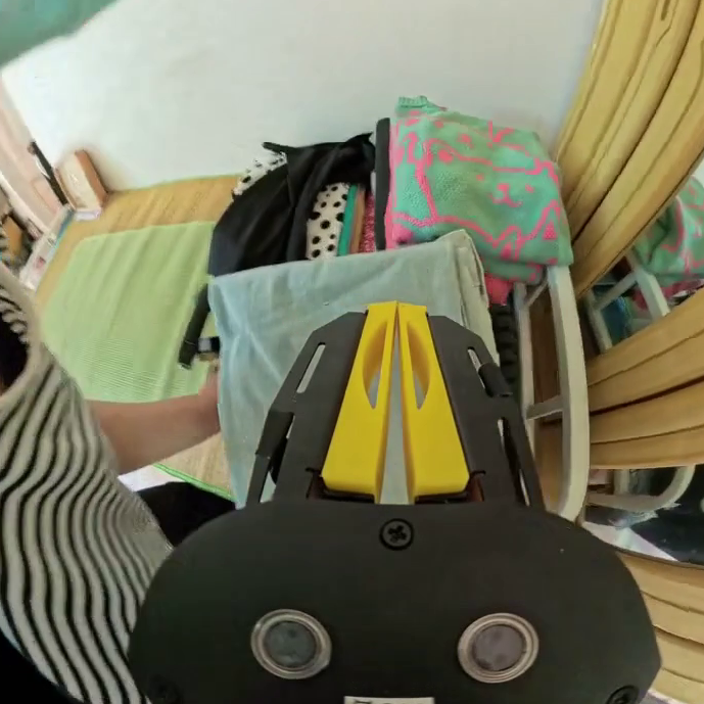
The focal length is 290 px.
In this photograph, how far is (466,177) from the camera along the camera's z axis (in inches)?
13.59

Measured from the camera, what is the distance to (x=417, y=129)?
0.356 meters

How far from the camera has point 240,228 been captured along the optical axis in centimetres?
56.5

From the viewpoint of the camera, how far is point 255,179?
0.595 meters

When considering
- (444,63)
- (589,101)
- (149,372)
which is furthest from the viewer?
(149,372)

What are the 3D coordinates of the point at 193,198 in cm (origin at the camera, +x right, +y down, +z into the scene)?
(-60.3, -53.0, 88.8)

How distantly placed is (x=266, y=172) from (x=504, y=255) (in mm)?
580

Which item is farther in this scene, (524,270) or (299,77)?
(299,77)

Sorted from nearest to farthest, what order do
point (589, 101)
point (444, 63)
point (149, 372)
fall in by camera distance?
point (589, 101) → point (444, 63) → point (149, 372)

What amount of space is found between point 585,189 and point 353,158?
54.0 cm

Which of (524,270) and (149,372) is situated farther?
(149,372)

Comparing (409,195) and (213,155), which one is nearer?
(409,195)

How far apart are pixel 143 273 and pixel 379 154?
835 mm

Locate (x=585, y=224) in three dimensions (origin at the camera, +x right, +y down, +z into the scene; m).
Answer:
(0.484, -0.258, 0.427)

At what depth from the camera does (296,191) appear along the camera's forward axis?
1.896 ft

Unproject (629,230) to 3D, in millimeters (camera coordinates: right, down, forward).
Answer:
(483, -202, 316)

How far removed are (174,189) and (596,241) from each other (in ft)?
4.566

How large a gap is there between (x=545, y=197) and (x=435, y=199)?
0.577ft

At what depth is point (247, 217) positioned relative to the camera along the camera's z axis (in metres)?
0.566

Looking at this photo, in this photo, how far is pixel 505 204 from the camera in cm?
34.7

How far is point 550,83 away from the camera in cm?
38.1

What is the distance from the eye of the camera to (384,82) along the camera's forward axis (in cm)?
51.1

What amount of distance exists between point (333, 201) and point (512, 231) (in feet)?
1.329
